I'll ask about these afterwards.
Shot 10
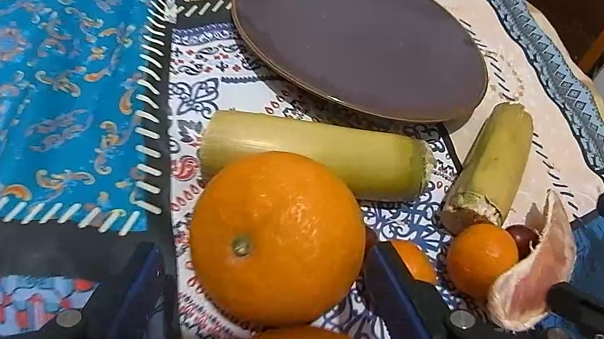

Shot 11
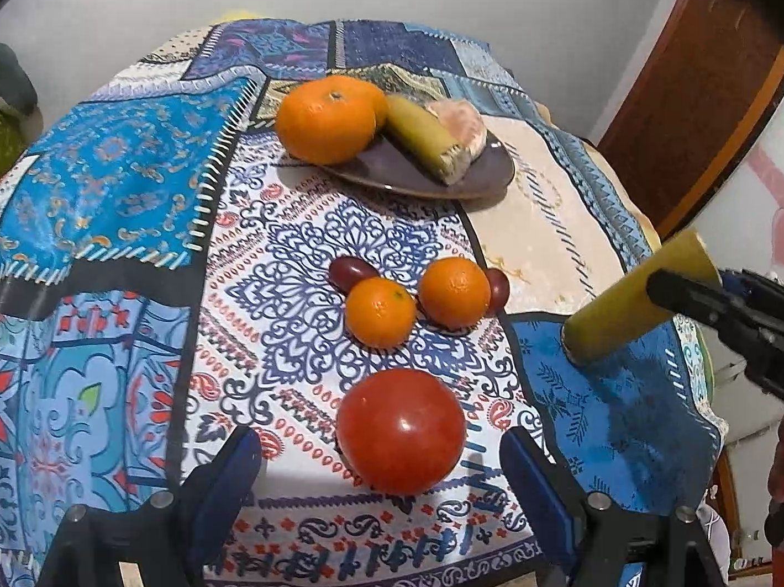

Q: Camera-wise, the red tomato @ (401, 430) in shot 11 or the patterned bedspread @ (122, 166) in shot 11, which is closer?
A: The red tomato is closest.
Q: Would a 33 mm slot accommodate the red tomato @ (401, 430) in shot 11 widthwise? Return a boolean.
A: False
